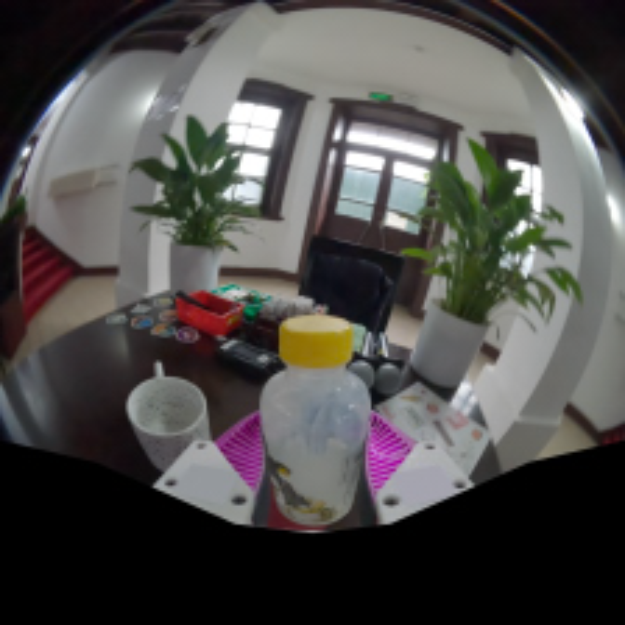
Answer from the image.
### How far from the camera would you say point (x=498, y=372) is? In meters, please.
1.082

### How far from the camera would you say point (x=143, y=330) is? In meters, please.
0.441

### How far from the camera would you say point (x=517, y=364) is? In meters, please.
0.897

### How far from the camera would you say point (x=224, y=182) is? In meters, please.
0.536

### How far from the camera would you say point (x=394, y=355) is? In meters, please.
0.572

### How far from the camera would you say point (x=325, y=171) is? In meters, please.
2.931

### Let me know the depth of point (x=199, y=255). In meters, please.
0.580

